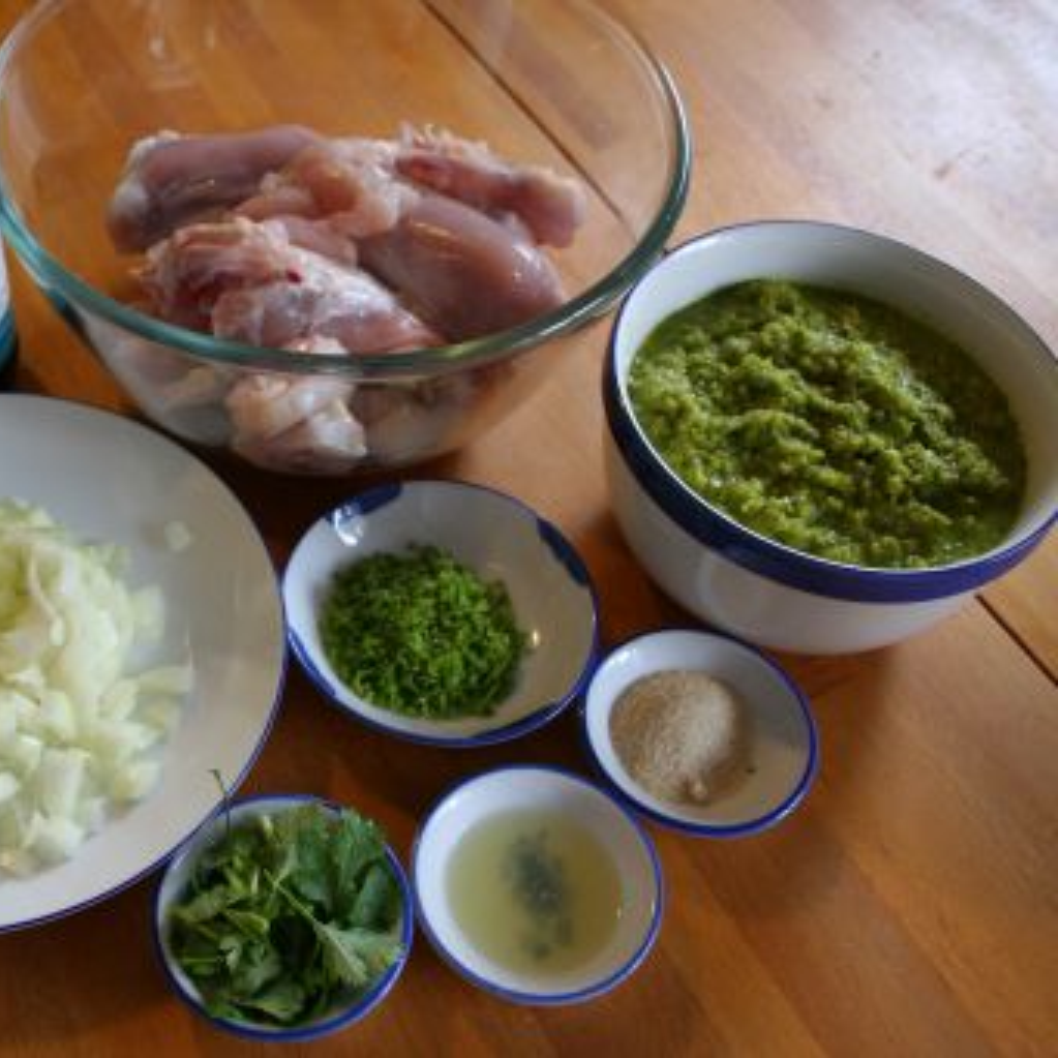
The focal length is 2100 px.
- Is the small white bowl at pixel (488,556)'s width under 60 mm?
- no
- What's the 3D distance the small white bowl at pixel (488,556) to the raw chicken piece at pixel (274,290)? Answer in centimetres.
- 11.9 cm
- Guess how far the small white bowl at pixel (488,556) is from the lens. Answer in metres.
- 0.725 m
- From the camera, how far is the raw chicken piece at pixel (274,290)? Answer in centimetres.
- 69.6 cm
